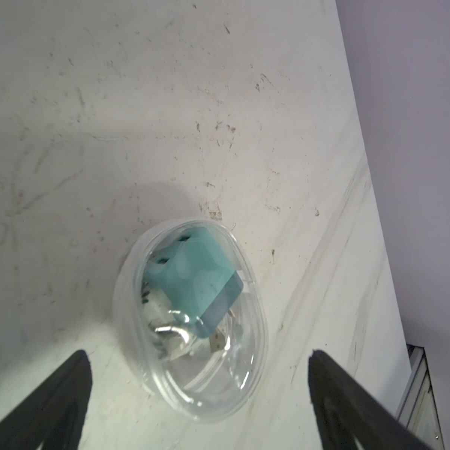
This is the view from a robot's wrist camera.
Q: Where does the teal plug adapter near column 195, row 278 sit relative to the end effector, in its frame, along all three axes in meters?
A: left 0.004 metres, then up 0.001 metres, then forward 0.047 metres
